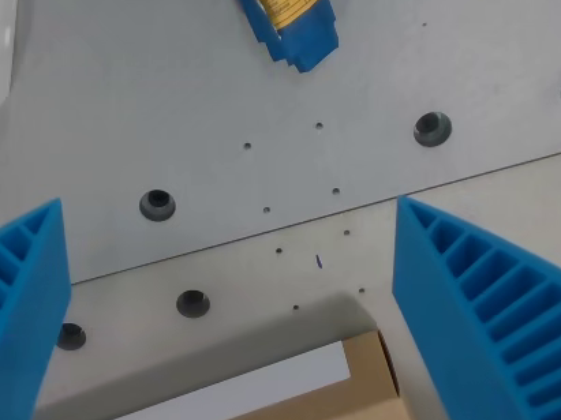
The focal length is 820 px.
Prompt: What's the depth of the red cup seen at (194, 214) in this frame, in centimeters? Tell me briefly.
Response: I can't spot any red cup.

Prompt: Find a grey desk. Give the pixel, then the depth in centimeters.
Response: (128, 71), 38.4 centimetres

